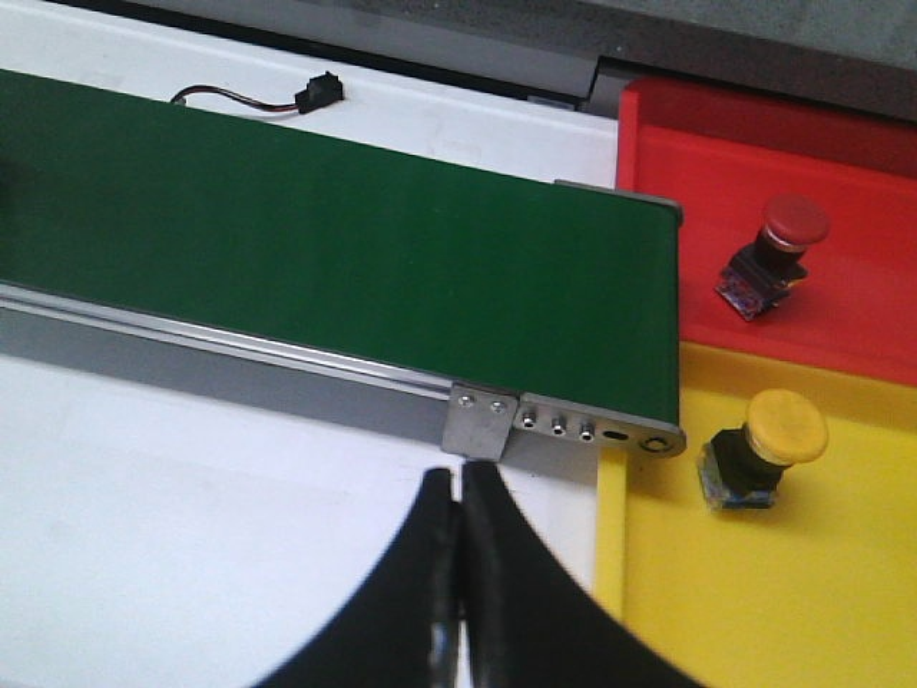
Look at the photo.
Question: I'm about to grab the yellow button seen at (788, 430). How wide is it (centimetres)? Return JSON.
Answer: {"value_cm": 3.7}

Question: Work out how far the small black connector seen at (323, 92) is from the camera's viewpoint. Answer in centimetres. Return JSON.
Answer: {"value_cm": 54.2}

